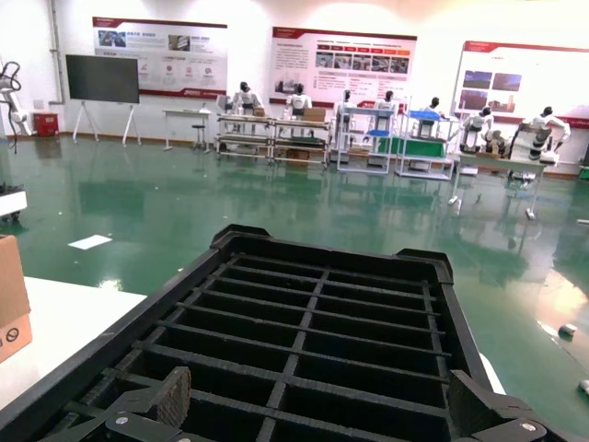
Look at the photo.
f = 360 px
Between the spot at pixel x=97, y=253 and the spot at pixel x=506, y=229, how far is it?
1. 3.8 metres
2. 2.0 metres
1.

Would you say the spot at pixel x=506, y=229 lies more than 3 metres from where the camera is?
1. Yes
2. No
1.

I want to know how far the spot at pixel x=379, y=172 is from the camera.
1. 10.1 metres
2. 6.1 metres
2.

